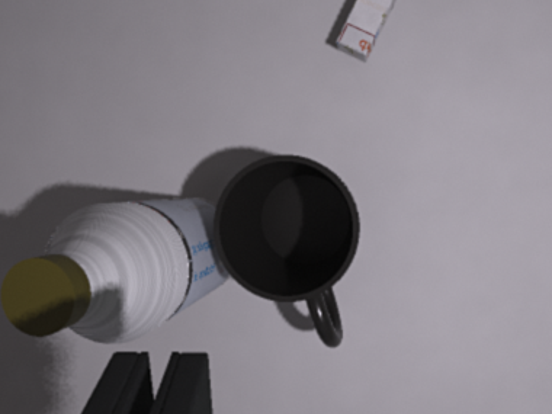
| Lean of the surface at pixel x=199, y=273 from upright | 0 degrees |
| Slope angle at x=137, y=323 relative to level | 61 degrees |
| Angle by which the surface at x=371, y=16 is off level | 0 degrees |
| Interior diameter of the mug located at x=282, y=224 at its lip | 3 in |
